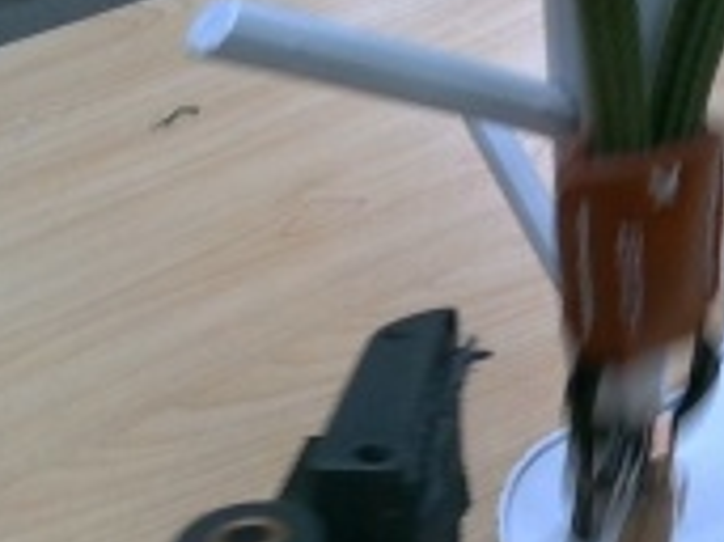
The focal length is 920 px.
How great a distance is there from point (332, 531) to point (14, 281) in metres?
0.282

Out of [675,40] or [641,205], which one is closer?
[675,40]

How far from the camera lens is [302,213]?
1.094 feet

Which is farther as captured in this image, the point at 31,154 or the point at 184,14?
the point at 184,14

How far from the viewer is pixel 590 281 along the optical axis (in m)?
0.103

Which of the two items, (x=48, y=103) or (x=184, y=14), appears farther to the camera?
(x=184, y=14)

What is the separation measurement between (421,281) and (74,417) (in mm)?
111

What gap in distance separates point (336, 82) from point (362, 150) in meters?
0.247

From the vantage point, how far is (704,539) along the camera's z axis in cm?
20.7

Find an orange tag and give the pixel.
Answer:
(641, 247)

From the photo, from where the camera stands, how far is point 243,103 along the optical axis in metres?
0.387

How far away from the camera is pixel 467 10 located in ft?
1.360

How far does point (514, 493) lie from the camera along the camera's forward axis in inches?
8.78

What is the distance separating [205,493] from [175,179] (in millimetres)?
140

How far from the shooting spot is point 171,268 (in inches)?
12.78

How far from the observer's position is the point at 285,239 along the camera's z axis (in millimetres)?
325

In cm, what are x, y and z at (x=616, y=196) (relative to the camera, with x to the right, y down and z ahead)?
(3.2, -1.0, 11.5)

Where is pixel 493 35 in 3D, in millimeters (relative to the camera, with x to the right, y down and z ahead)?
(57, -100, 397)
